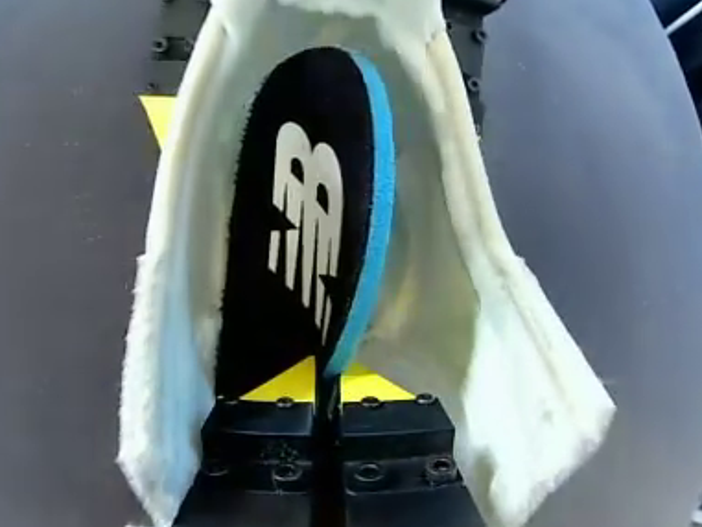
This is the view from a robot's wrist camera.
What's the depth of the black insole at pixel (299, 222) in this frame, in mm? No need to be exact.
96 mm

is the camera less than 90 mm away from the surface at (150, 177)
(Y/N)
N

Need depth of the surface at (502, 282) from the camera. Measure in mm. No need to be exact.
84 mm

Quick one: depth of the surface at (28, 365), in mm? No need to be exact.
131 mm

How distant is the surface at (327, 378) from the black insole at pixel (299, 222), in mm? No need to be exact.
40 mm

Which is closer to where the photo was taken from, the surface at (23, 172) or the surface at (266, 181)?
the surface at (266, 181)

